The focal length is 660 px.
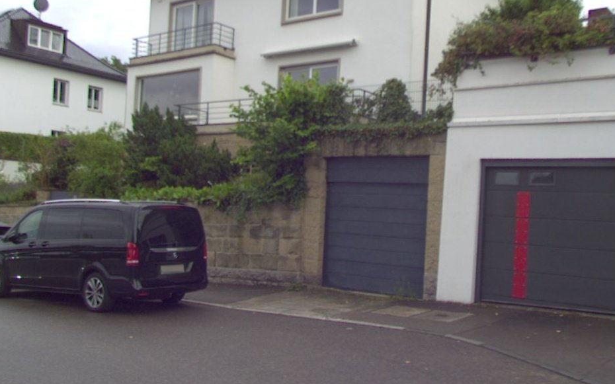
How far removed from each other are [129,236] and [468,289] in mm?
5861

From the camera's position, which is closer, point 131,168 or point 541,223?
point 541,223

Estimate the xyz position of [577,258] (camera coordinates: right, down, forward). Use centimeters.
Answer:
(437, 105, 1067)

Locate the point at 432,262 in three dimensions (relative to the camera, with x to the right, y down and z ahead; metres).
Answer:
(2.32, 1.26, 12.20)

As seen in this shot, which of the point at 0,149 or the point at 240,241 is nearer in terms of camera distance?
the point at 240,241

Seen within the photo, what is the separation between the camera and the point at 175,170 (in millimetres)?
18595

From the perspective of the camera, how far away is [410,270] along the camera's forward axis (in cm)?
1278

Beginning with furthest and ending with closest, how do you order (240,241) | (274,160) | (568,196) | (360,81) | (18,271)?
(360,81) > (240,241) > (274,160) > (18,271) > (568,196)

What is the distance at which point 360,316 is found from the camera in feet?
35.5

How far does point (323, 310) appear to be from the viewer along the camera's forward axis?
11445 millimetres

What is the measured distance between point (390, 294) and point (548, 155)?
4003 millimetres

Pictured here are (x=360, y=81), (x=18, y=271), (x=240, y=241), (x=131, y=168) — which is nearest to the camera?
(x=18, y=271)

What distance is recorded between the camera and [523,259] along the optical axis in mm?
11252

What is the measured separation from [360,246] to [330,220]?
0.94m

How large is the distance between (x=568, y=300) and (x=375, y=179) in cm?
433

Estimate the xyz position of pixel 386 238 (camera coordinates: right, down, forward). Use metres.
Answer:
(1.58, 0.89, 13.10)

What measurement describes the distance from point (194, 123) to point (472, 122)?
14.1 m

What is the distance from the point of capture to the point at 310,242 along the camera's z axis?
1401cm

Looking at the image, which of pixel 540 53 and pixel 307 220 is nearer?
pixel 540 53

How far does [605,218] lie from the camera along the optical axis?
34.3 ft

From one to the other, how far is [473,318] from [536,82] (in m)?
4.06

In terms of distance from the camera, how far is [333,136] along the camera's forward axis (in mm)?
13765

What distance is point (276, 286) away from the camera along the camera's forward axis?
14.4 metres
